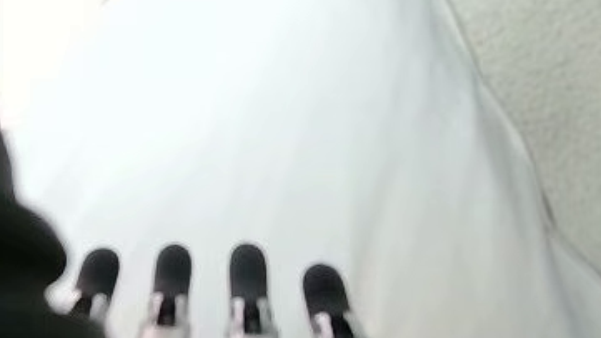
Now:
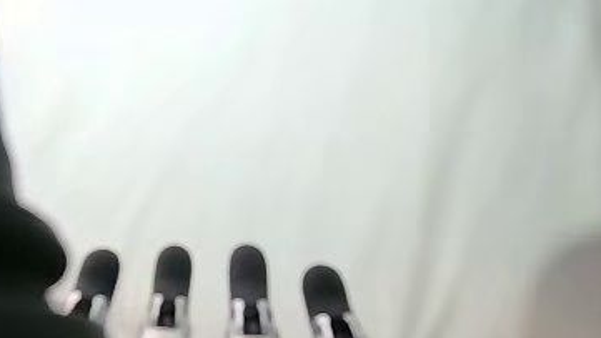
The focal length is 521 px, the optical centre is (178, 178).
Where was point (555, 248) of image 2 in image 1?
[462, 305]
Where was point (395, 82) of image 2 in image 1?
[330, 167]
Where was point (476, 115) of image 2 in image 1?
[394, 193]
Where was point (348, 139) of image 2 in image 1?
[294, 214]
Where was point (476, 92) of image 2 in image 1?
[393, 174]
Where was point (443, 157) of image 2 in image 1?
[369, 228]
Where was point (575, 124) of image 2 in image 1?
[471, 200]
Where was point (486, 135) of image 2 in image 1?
[402, 210]
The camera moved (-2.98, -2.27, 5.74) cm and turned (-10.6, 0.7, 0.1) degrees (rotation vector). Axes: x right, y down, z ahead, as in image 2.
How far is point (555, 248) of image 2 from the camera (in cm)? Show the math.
Match in image 1: (462, 305)
Lens distortion: too large to triangulate
Depth by eye ~ 29.8 cm
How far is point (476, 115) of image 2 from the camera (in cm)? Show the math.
Match in image 1: (394, 193)
Lens distortion: too large to triangulate
Depth by eye ~ 33.0 cm
